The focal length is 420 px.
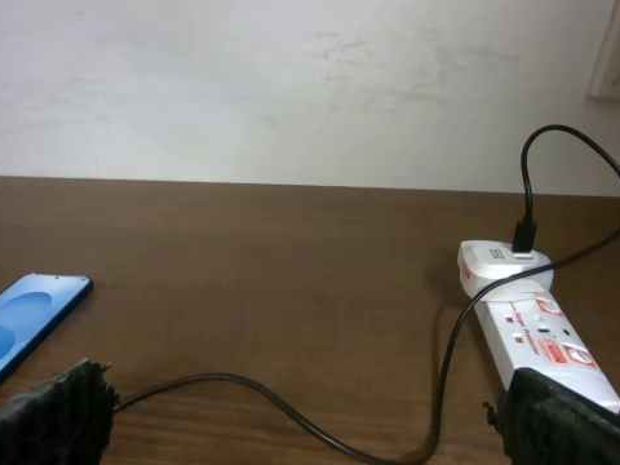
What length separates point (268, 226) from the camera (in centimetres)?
51.7

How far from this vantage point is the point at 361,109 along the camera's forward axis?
574 mm

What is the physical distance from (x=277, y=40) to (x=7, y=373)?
18.10 inches

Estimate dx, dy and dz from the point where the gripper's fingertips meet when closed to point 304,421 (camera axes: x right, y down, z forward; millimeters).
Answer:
(-3, 91, 182)

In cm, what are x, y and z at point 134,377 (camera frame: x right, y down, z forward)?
(-13.0, 10.8, 31.0)

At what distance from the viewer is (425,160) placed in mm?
604

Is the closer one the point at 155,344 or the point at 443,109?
the point at 155,344

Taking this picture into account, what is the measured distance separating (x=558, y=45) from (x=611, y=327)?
35.8 cm

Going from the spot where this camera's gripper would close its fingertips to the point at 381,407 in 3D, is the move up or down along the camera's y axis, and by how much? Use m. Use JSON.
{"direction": "down", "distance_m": 0.086}

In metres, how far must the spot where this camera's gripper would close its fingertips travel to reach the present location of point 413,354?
0.260

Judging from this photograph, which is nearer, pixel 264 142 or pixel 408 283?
pixel 408 283

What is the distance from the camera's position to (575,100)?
55.0 centimetres

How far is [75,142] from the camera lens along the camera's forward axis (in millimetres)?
625

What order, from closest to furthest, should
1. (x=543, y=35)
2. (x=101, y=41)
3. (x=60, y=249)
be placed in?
1. (x=60, y=249)
2. (x=543, y=35)
3. (x=101, y=41)

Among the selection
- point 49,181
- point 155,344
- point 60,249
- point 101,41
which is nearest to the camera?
point 155,344

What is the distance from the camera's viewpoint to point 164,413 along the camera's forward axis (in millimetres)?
283

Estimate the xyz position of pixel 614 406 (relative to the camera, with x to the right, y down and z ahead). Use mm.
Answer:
(195, 111, 267)

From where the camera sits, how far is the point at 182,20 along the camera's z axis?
0.534 m

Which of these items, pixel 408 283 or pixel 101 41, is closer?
pixel 408 283

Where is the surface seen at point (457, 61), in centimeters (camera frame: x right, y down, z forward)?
(19.1, -22.1, 53.8)

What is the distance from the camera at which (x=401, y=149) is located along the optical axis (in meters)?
0.598

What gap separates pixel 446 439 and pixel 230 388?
15.0 cm

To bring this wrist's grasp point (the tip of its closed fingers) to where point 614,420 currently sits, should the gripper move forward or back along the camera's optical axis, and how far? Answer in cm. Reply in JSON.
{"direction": "back", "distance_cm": 2.8}

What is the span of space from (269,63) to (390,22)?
163 mm

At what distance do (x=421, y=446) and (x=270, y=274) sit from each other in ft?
0.720

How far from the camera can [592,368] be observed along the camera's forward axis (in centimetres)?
28.9

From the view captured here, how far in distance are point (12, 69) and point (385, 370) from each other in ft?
2.083
